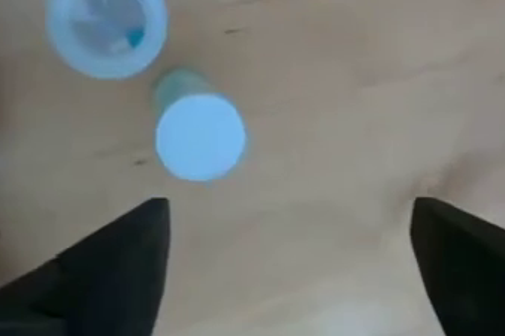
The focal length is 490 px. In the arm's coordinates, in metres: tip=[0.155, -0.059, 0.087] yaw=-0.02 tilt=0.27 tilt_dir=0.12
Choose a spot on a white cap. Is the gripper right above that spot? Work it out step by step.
White cap: at (199, 138)
Where the gripper would land: (240, 163)
Error right in the image ≈ -0.012 m
Error up in the image ≈ 0.009 m
Image right, in the arm's axes = (cos(yaw), sin(yaw)) = (cos(-0.02), sin(-0.02)) = (1.000, -0.020)
Image up, in the arm's axes = (-sin(yaw), cos(yaw)) = (0.020, 1.000)
Move = error right × image right + error up × image up = -0.012 × (1.000, -0.020) + 0.009 × (0.020, 1.000) = (-0.012, 0.009) m
Target = tip + move = (0.155, -0.059) + (-0.012, 0.009) = (0.143, -0.050) m
Distance to move = √((-0.012)² + 0.009²) = 0.015 m
Lined up (within 0.02 m)? 0.015 < 0.02, so yes
